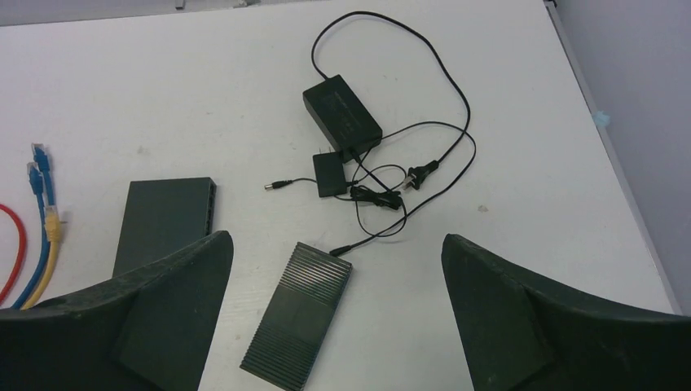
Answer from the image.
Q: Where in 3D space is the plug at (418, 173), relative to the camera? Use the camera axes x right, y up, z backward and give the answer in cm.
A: 9.2, 2.7, -43.2
